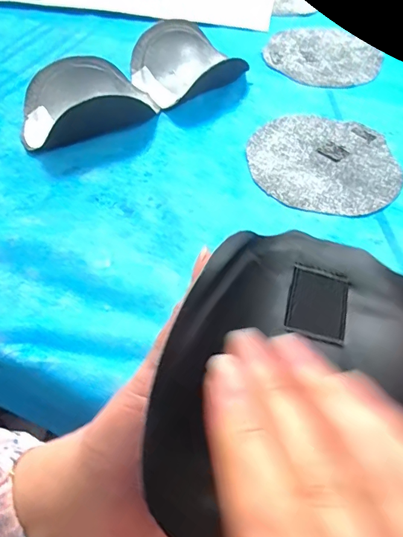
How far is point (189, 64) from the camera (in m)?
0.46
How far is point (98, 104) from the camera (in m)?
0.41
